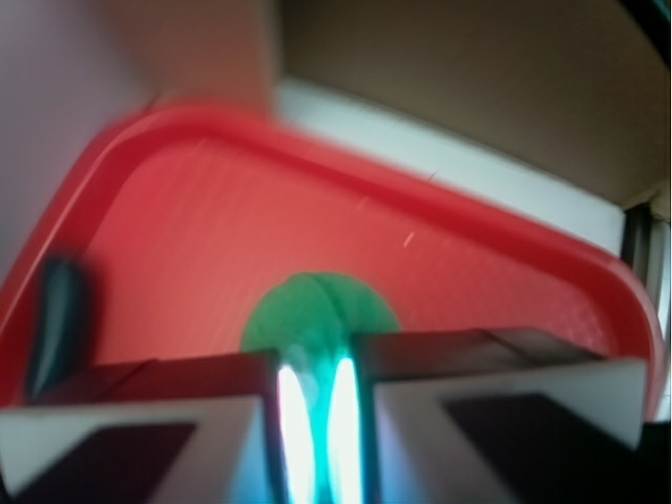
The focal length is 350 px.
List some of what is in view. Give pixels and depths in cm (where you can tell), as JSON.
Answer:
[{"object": "green ball", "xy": [315, 315]}, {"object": "tray floor", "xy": [263, 209], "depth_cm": 18.2}]

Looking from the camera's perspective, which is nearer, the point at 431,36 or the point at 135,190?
the point at 431,36

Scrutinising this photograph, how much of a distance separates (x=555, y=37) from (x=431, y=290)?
122mm

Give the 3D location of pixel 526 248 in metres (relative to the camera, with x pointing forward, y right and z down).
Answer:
(0.171, 0.105, -0.004)

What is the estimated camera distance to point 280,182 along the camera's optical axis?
0.611 feet

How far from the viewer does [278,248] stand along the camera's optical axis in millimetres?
177

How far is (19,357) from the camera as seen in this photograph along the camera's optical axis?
0.152 meters

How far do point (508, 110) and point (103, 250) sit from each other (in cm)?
21.8

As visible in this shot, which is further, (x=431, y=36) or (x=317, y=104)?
(x=317, y=104)

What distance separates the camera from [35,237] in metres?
0.165

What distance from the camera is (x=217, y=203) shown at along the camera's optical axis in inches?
7.14

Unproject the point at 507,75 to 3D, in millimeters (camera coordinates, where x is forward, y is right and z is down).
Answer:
(153, 87, -84)

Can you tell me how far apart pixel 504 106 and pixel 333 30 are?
9.3 centimetres

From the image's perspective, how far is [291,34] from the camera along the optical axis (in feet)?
0.563

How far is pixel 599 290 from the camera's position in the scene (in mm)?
170

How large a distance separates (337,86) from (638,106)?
0.487 ft

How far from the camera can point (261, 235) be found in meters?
0.178
